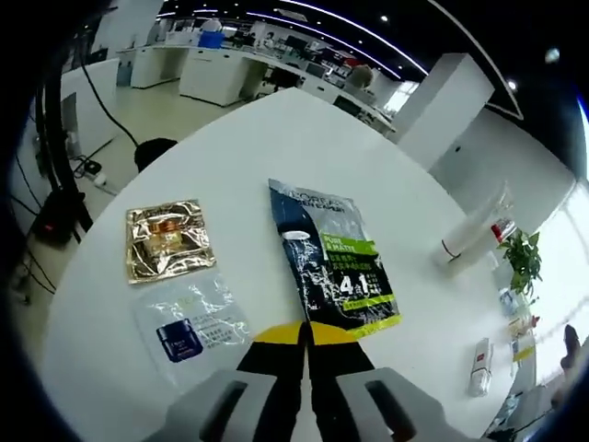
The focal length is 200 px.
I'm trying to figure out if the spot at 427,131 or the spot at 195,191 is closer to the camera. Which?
the spot at 195,191
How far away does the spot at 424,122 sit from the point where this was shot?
1.89 metres
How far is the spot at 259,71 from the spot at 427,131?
2.49 metres
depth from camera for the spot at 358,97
2.64 metres
